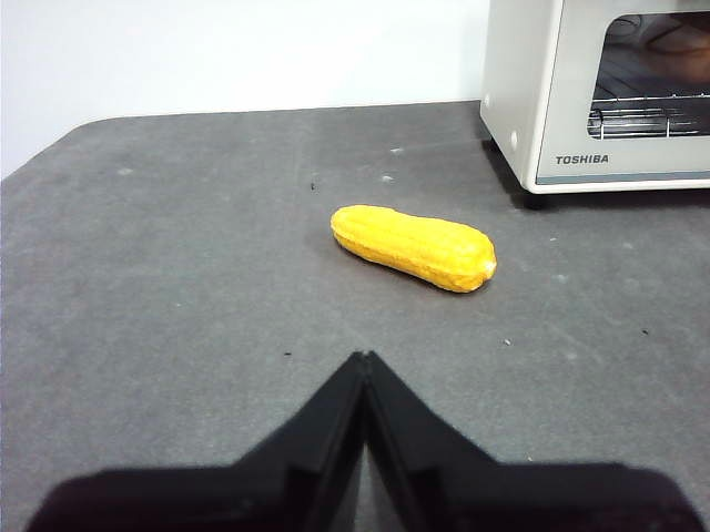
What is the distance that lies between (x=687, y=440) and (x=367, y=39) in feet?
2.04

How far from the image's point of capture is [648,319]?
0.32 metres

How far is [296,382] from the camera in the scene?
0.29 meters

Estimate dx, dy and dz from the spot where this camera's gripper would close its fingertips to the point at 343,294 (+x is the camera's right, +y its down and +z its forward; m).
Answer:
(-0.015, -0.010, 0.232)

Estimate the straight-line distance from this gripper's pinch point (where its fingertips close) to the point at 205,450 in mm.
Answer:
164

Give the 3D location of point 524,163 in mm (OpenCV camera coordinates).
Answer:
(133, -86, 418)

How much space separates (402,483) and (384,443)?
0.046 feet

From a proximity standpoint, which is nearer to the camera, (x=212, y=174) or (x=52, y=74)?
(x=212, y=174)

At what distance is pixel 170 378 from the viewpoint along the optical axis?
0.965 ft

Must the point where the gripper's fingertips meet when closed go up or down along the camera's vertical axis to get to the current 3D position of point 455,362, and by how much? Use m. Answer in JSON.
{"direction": "down", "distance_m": 0.027}

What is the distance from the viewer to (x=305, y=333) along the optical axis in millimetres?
323

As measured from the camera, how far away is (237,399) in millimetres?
279

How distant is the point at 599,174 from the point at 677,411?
214mm

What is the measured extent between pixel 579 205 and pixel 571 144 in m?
0.07

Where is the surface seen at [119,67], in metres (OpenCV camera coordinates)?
(-0.337, -0.276, 0.700)

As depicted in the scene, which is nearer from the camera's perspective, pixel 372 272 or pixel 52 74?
pixel 372 272

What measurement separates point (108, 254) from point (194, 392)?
192mm

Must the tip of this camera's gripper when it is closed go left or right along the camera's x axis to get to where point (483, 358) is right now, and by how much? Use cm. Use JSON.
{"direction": "right", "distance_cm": 6.9}

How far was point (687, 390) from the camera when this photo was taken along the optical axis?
0.885ft

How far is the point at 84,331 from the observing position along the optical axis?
332 millimetres

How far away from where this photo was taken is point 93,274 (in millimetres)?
391

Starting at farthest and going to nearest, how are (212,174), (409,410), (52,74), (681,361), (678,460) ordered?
(52,74) > (212,174) > (681,361) > (678,460) > (409,410)

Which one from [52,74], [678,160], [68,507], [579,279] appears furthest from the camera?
[52,74]

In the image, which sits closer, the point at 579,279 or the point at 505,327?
the point at 505,327

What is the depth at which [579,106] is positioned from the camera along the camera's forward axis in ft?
1.24

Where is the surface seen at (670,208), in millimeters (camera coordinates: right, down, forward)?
(264, -50, 436)

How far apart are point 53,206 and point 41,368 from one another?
9.90 inches
